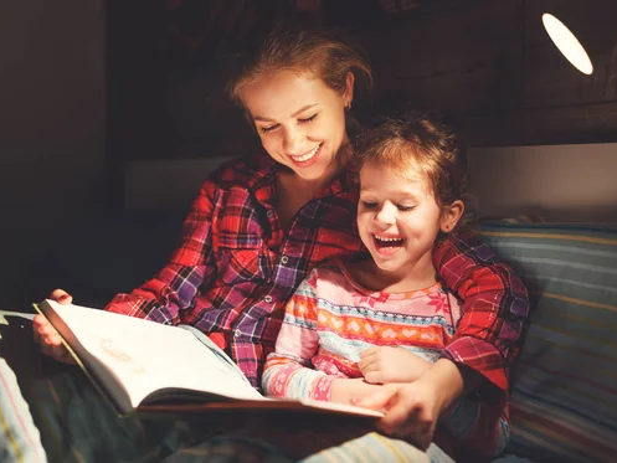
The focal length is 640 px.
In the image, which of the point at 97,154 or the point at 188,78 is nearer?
the point at 188,78

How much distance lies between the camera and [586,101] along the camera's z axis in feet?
3.78

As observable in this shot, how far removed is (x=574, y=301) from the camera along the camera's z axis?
940 millimetres

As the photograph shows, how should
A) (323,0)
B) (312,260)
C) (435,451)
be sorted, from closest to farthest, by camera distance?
1. (435,451)
2. (312,260)
3. (323,0)

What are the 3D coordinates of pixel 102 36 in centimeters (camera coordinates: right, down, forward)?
(-78, -74, 243)

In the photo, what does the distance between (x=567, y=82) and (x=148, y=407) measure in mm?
944

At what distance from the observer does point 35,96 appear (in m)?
2.29

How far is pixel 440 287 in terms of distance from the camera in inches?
41.0

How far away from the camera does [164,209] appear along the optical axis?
2151mm

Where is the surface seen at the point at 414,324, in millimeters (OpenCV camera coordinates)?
(167, 147, 1002)

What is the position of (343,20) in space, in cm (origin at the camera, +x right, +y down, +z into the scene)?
(8, -50, 150)

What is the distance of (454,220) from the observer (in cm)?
104

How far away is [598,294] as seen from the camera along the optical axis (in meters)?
0.92

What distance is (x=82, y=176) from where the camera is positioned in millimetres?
2432

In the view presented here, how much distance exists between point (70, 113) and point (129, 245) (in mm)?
947

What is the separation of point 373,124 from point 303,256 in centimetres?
29

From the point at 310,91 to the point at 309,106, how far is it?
0.03 metres

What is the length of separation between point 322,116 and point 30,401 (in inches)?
27.0

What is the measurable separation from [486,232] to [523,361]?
0.24m

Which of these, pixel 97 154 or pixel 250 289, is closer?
pixel 250 289

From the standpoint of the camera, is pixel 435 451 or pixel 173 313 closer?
pixel 435 451

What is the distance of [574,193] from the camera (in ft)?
3.74

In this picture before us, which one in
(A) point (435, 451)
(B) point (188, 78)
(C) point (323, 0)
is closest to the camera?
(A) point (435, 451)
